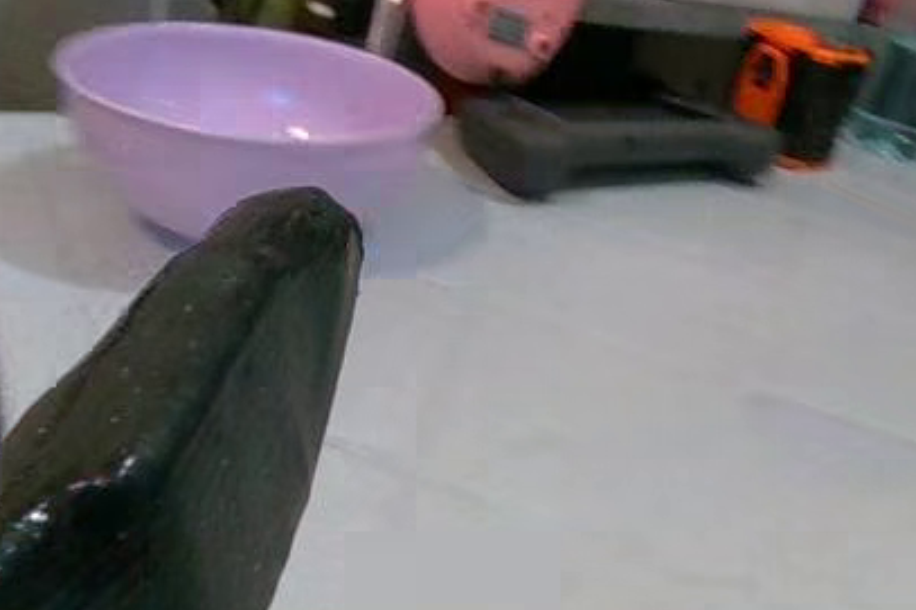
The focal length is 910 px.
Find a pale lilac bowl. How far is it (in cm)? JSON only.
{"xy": [196, 151], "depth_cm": 31.0}
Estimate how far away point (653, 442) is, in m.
0.310
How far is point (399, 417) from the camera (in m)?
0.292
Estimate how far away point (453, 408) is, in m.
0.303
